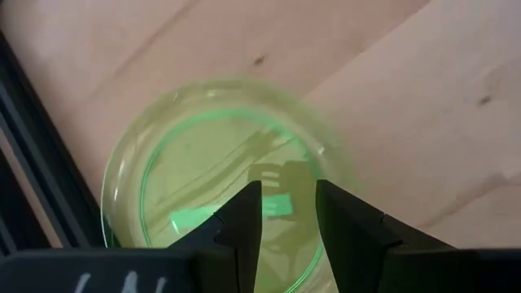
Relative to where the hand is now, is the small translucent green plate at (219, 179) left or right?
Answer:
Left
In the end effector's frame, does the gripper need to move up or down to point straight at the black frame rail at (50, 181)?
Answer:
Down
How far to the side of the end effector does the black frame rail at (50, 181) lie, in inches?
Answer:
6.0 in left
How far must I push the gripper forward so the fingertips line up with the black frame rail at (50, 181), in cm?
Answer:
6.1 cm
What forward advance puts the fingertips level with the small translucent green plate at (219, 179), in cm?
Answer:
5.0 cm
